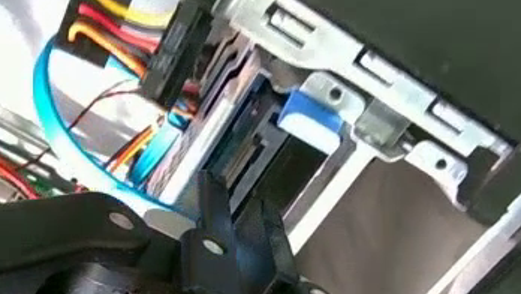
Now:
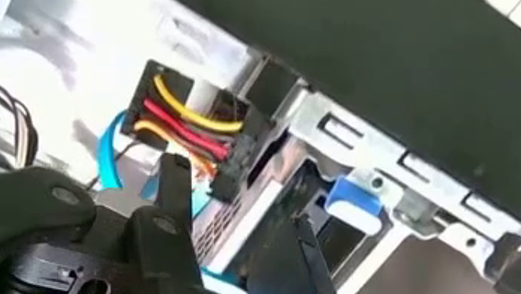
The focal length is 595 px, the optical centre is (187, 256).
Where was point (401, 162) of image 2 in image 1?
[359, 62]
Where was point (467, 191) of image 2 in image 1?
[433, 97]
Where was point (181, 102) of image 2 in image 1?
[120, 6]
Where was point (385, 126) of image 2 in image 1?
[338, 16]
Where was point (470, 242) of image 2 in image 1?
[440, 163]
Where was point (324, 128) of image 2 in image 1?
[270, 21]
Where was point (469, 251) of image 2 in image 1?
[439, 174]
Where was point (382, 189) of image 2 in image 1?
[341, 102]
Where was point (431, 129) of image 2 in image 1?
[389, 18]
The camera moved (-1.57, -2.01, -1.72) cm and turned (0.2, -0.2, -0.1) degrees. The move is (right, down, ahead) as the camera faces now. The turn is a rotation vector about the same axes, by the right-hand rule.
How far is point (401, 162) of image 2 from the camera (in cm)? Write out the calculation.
Match in image 1: (359, 62)
Lens distortion: small
With the camera's turn undone = (359, 62) rotated by (-0.2, 0.2, 0.1) degrees = (361, 64)
Parallax in y = 64 - 162 = -98 px
Pixels from centre = 64 - 256 = -192 px
Depth = (focal length * move down - pixels from centre * move ahead) / parallax = (595 * (-2.01) - (-192) * (-1.72)) / (-98) = (-1195.95 - 330.24) / (-98) = -1526.19 / (-98) = 15.6 cm
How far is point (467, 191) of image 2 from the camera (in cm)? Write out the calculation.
Match in image 1: (433, 97)
Lens distortion: small
With the camera's turn undone = (433, 97) rotated by (-0.2, 0.2, 0.1) degrees = (435, 99)
Parallax in y = 99 - 191 = -92 px
Pixels from centre = 99 - 256 = -157 px
Depth = (focal length * move down - pixels from centre * move ahead) / parallax = (595 * (-2.01) - (-157) * (-1.72)) / (-92) = (-1195.95 - 270.04) / (-92) = -1465.99 / (-92) = 15.9 cm
